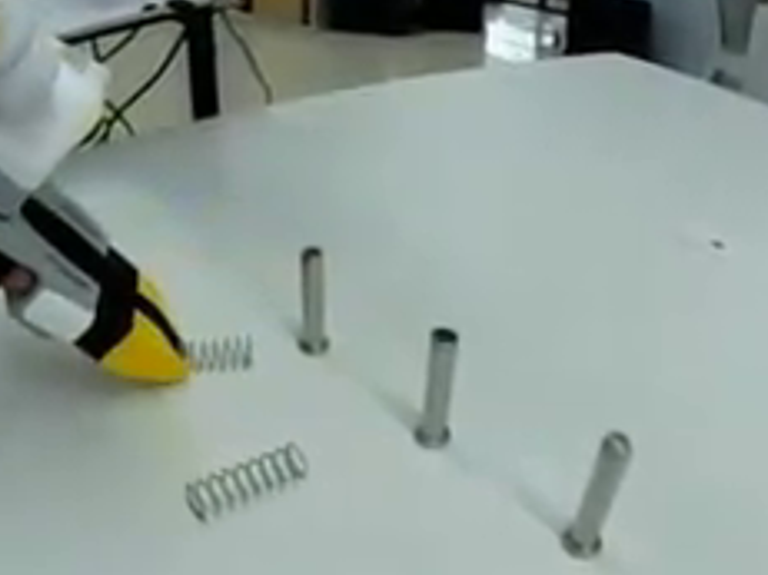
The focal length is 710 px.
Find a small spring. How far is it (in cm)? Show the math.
Position in the image: (277, 470)
Endpoints: (190, 506), (305, 454)
Span in the image = √((305 - 190)² + (506 - 454)²) = 126 px
True span ≈ 5.7 cm
Depth = focal length · true span / span in the image = 710 · 5.7 / 126 = 32.1 cm
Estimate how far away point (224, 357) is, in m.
0.378
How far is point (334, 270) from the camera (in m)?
0.453
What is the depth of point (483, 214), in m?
0.525
